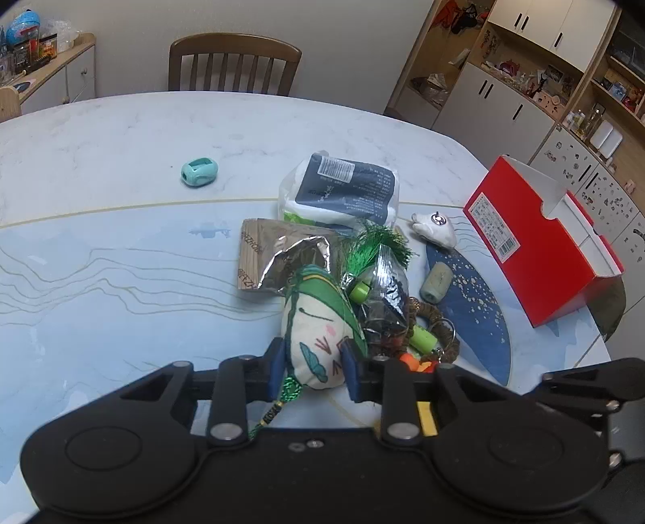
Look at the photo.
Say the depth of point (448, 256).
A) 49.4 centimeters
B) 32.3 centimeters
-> B) 32.3 centimeters
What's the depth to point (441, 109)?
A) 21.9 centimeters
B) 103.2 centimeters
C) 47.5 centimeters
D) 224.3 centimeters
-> D) 224.3 centimeters
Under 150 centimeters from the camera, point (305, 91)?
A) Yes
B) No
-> A) Yes
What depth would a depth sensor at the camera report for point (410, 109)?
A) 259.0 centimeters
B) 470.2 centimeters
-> A) 259.0 centimeters
